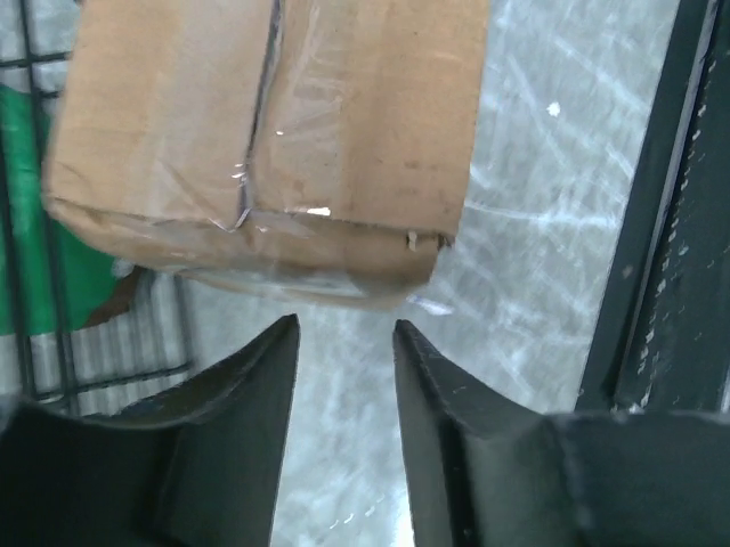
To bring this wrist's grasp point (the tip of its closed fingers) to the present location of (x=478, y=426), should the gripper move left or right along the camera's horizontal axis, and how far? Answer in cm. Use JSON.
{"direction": "right", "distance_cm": 2.3}

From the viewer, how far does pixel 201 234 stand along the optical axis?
0.326 feet

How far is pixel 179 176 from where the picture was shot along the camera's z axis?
9.9 cm

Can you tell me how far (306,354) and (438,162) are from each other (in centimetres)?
23.9

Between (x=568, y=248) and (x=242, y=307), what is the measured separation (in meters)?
0.242

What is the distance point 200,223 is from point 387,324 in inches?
9.15

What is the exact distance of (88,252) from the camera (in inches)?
9.55

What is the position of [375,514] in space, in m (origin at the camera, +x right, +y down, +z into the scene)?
(0.008, 0.164, 0.306)

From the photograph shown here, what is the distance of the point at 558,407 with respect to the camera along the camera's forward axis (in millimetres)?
317

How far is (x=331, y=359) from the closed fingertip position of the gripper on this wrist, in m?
0.173

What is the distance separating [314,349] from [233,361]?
0.216 meters

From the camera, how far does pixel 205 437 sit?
6.6cm

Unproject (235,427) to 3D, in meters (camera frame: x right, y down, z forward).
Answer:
(-0.023, 0.027, 0.080)

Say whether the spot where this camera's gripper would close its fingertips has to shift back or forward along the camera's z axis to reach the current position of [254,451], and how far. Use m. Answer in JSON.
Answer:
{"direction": "back", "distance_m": 0.055}

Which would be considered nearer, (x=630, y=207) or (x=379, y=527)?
(x=379, y=527)

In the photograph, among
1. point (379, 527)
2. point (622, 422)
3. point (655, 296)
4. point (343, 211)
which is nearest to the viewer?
point (622, 422)

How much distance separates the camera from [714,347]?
0.321 metres

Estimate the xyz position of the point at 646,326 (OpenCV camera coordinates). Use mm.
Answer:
(208, 37, 326)

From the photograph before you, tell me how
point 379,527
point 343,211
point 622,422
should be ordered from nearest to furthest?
point 622,422 < point 343,211 < point 379,527

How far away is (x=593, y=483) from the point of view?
3.1cm

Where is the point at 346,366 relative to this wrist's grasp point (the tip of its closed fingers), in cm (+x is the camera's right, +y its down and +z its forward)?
(-0.6, 4.6, 16.7)

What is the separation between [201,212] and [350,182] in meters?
0.034

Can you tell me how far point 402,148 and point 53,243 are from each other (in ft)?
0.642

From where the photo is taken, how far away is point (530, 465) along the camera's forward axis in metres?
0.039

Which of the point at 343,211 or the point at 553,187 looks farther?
the point at 553,187

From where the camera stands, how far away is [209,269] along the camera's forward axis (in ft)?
0.362

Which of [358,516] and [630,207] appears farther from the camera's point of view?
[630,207]
